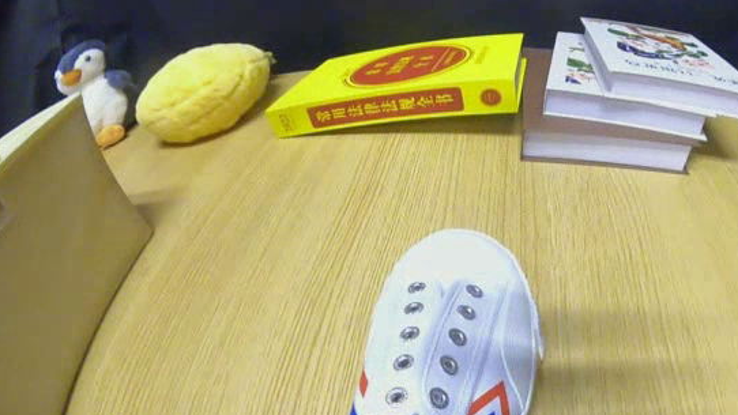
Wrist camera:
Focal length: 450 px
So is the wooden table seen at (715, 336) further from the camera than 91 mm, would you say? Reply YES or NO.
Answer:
YES
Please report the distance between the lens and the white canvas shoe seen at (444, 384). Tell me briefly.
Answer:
Roughly 156 mm from the viewpoint.
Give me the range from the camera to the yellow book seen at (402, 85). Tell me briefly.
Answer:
416 mm.
